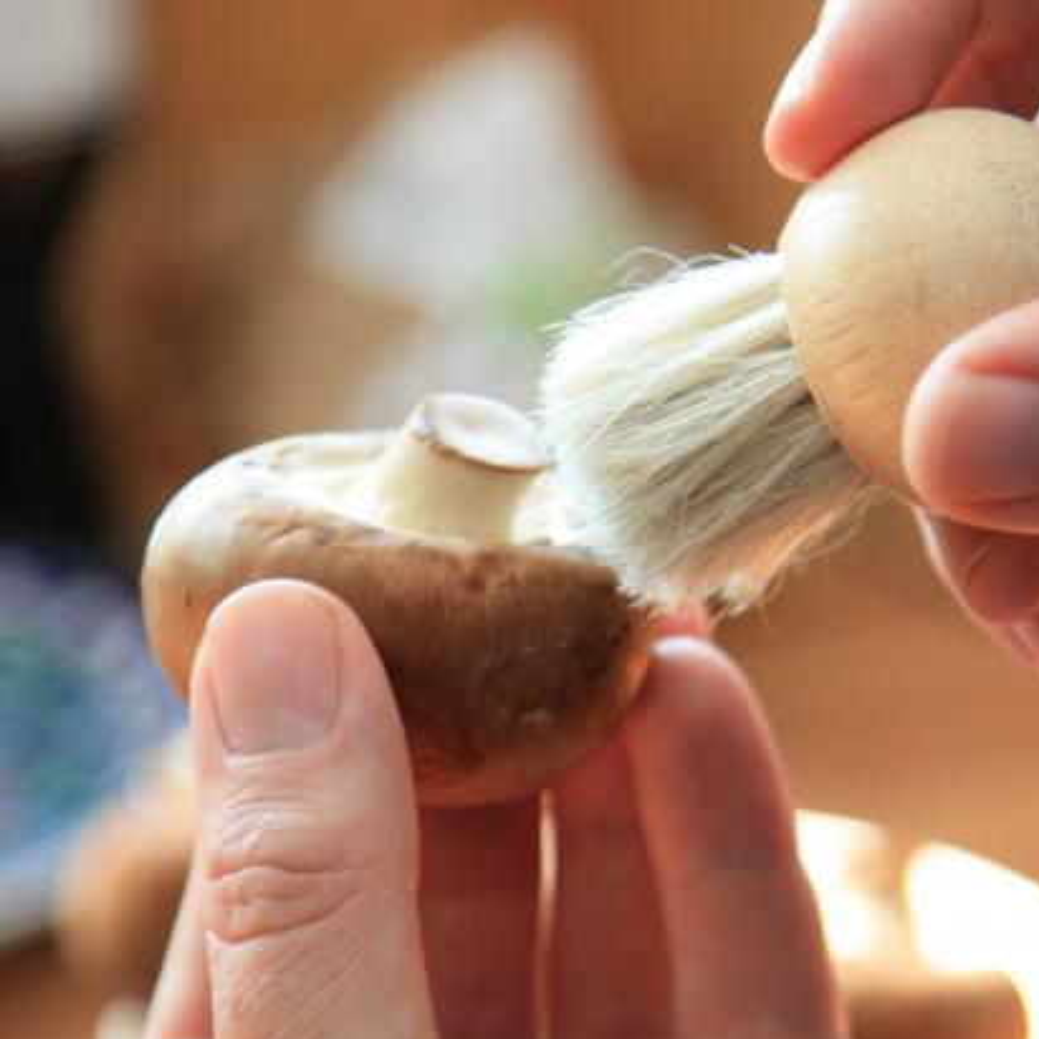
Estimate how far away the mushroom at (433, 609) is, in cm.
35.1
